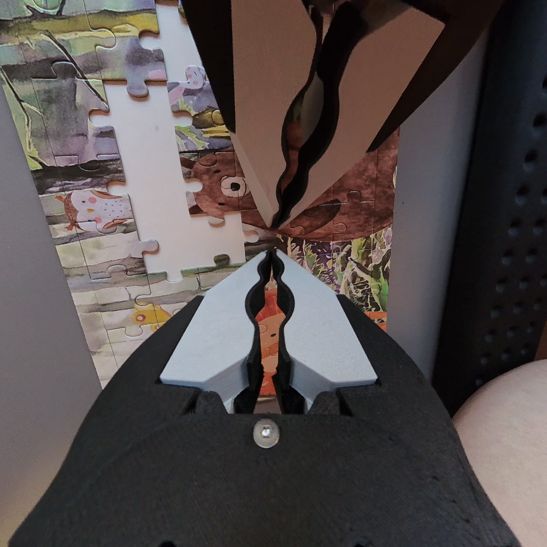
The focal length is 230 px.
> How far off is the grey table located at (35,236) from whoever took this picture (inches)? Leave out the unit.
5.0
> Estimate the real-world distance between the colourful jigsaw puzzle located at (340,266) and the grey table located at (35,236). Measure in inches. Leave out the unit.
7.4
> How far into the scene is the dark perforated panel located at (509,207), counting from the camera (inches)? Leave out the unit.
6.3
